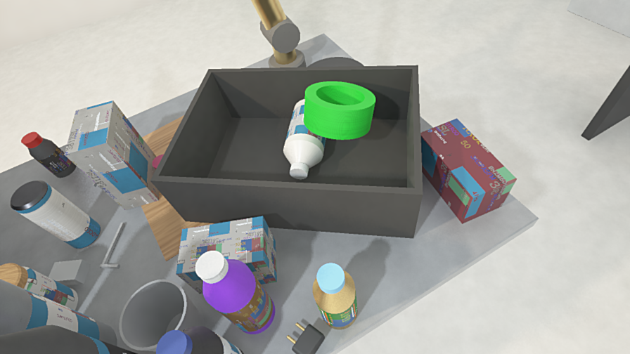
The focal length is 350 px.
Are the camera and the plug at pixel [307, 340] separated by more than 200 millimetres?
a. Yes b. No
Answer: a.
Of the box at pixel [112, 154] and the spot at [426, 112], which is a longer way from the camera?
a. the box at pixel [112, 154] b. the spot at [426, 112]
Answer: b.
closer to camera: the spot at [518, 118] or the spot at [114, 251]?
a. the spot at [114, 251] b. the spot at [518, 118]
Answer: a.
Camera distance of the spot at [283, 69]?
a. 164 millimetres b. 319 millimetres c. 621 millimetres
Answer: c.
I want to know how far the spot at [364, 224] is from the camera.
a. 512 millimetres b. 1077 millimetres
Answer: a.
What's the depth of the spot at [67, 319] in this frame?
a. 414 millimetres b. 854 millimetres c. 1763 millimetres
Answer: a.
